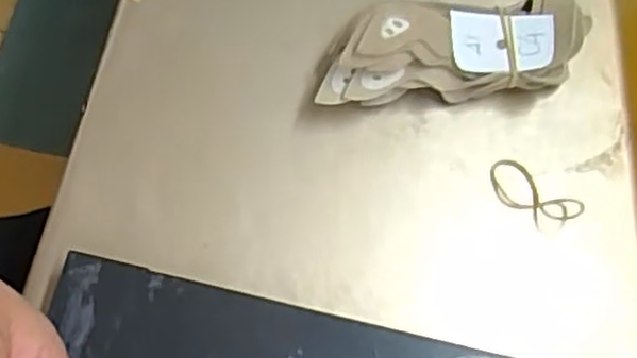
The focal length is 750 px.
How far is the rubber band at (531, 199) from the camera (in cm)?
39.7
